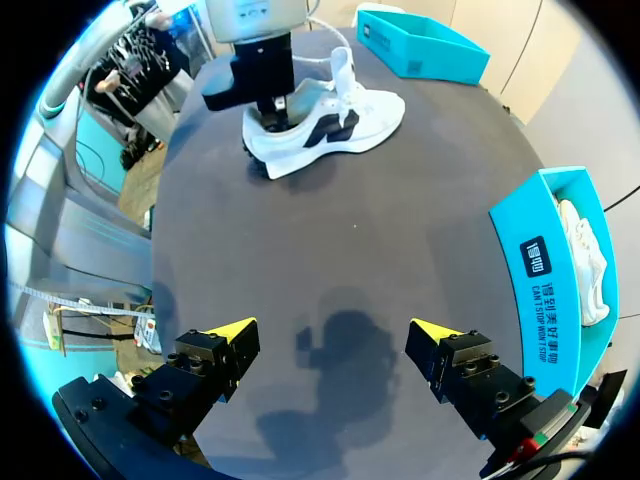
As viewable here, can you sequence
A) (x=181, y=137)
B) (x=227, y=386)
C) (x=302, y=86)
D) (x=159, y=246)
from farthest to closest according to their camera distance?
(x=181, y=137)
(x=159, y=246)
(x=302, y=86)
(x=227, y=386)

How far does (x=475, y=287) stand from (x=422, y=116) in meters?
0.35

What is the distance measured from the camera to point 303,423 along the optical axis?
22.9 cm

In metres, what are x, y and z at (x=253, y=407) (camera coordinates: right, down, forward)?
(-0.124, 0.249, 0.236)

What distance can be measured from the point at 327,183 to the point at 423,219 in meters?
0.16

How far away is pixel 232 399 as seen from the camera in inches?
9.41

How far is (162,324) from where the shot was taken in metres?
0.27

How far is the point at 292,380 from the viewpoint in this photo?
24.9cm

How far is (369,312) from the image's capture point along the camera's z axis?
0.887ft

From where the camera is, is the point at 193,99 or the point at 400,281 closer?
the point at 400,281

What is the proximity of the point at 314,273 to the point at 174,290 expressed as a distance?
25.9 centimetres

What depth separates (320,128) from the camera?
0.887ft

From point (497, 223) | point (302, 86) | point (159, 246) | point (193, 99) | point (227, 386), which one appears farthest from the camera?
point (193, 99)

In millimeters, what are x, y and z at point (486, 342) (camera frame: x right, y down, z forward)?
(63, 40, 64)

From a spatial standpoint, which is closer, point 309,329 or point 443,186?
point 309,329

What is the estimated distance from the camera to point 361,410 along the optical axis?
0.23m

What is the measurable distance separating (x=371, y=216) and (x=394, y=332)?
169 mm

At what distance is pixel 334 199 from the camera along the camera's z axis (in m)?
0.32

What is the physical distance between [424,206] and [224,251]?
32.4cm

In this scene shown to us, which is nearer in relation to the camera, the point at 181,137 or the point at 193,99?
the point at 181,137

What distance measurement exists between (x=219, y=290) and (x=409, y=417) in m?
0.35

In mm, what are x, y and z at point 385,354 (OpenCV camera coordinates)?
(70, 148, 254)

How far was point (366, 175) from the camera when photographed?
1.063 feet
